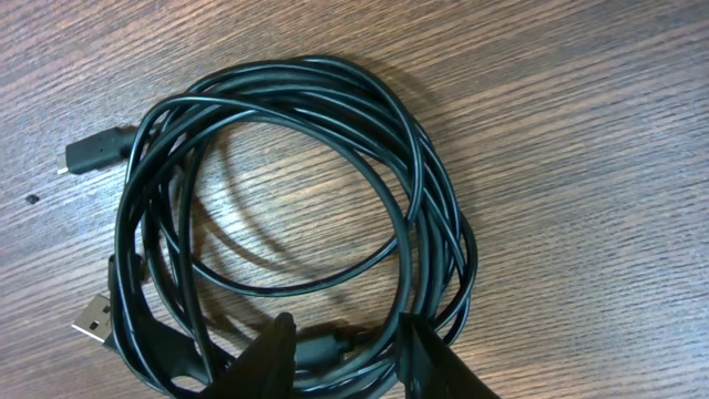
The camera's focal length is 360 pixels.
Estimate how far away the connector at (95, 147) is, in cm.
12.7
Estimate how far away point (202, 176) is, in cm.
13.6
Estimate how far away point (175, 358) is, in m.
0.125
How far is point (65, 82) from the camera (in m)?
0.137
